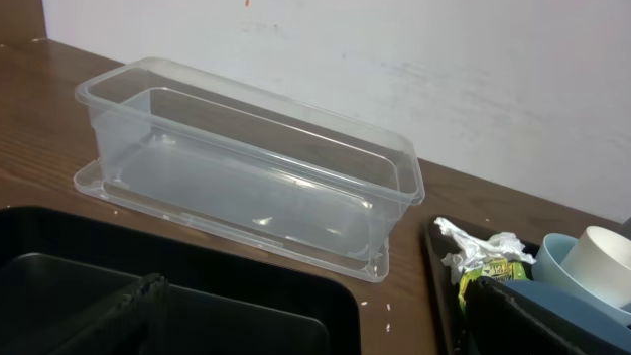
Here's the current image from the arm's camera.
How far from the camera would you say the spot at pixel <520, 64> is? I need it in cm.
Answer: The depth is 52.8cm.
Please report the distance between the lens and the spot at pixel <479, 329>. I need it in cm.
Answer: Somewhere near 8.8cm.
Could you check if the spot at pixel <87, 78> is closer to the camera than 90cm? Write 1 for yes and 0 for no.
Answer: 1
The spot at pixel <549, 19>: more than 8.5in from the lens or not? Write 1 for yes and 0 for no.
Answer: 1
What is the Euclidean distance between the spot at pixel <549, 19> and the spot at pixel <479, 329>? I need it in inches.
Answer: approx 23.1in
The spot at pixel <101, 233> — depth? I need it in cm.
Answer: About 24.8cm.
